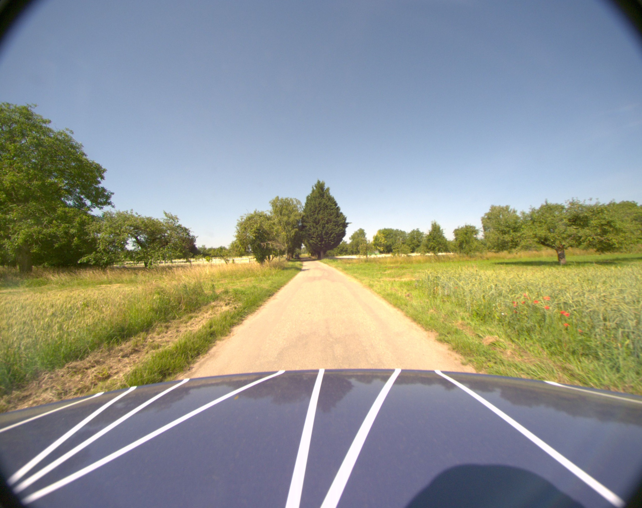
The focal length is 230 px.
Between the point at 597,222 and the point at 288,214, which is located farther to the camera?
the point at 288,214

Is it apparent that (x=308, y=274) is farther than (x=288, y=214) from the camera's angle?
No

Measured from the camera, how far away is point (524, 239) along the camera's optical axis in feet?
62.4

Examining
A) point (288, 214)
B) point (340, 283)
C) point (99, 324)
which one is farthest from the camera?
point (288, 214)

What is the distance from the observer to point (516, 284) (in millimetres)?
4901

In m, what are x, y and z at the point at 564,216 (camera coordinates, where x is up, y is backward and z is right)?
(3.02, -17.00, 18.30)

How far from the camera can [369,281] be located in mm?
11721

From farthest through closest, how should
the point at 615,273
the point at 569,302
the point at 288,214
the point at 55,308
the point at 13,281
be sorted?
the point at 288,214, the point at 13,281, the point at 615,273, the point at 55,308, the point at 569,302

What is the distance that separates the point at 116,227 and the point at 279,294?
16.5m

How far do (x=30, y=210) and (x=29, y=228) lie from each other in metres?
2.01

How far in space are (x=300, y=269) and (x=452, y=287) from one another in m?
19.0

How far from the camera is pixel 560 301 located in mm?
3878

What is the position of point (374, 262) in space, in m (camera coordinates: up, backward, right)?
(-0.81, -29.15, 6.81)

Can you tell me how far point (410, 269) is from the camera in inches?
765

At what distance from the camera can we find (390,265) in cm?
2640

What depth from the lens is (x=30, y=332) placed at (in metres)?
4.25

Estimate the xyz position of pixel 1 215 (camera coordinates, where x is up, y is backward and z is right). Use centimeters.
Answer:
(326, -1799, -2559)

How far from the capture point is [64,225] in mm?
17344

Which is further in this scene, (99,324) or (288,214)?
(288,214)

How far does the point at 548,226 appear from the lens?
16.5 m

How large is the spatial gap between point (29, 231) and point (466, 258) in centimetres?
4507

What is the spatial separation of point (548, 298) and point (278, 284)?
32.5ft

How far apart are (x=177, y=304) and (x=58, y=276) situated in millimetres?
18823
